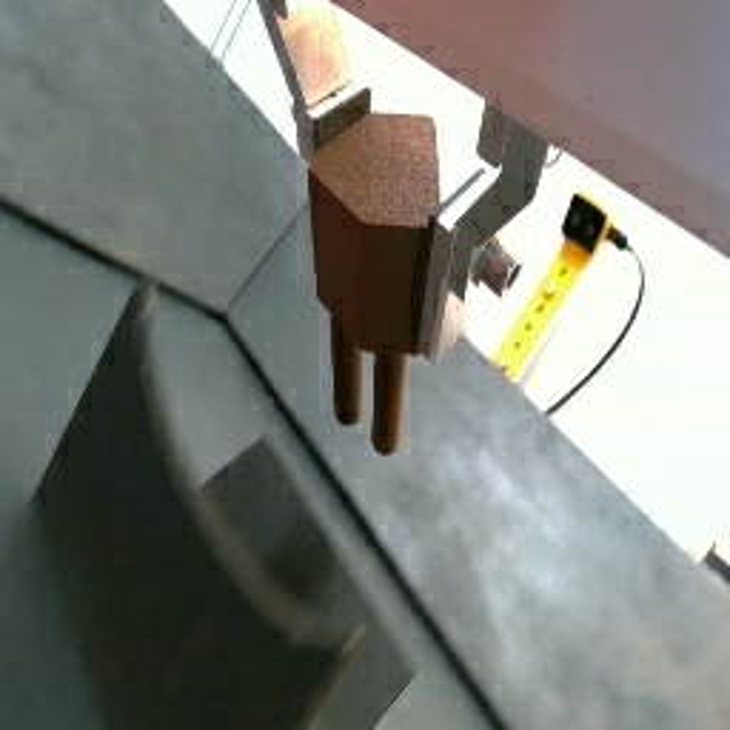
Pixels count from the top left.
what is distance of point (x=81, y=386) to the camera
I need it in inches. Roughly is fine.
9 in, roughly.
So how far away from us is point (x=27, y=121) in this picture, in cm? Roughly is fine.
31 cm.
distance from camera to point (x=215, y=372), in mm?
Close to 367 mm.
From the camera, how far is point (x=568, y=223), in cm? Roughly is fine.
Approximately 48 cm.
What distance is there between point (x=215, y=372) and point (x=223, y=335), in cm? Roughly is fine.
About 9 cm, straight-line.
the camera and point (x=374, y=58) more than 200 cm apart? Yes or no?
no
